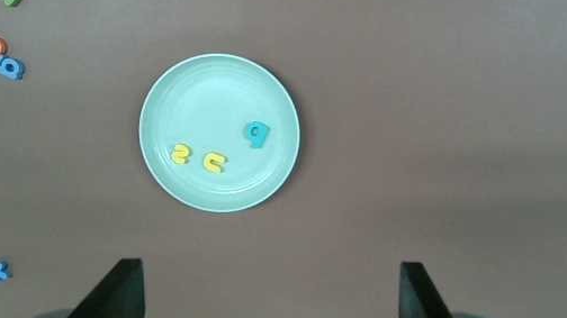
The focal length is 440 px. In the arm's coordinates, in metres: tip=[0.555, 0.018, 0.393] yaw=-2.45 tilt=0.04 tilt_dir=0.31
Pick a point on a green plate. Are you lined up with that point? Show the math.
Green plate: pixel (200, 94)
Spot straight below the gripper: (303, 128)
Gap right in the image ≈ -0.128 m
Gap up in the image ≈ 0.044 m
Image right, in the arm's axes = (cos(yaw), sin(yaw)) = (cos(-2.45), sin(-2.45)) = (-0.770, -0.638)
Image up, in the arm's axes = (-sin(yaw), cos(yaw)) = (0.638, -0.770)
Move = gap right * image right + gap up * image up = -0.128 * (-0.770, -0.638) + 0.044 * (0.638, -0.770) = (0.127, 0.048) m
New position = tip + move = (0.555, 0.018) + (0.127, 0.048) = (0.682, 0.066) m
Distance to move = sqrt(0.127^2 + 0.048^2) = 0.136 m
Lined up (within 0.02 m)? 0.136 >= 0.02, so no
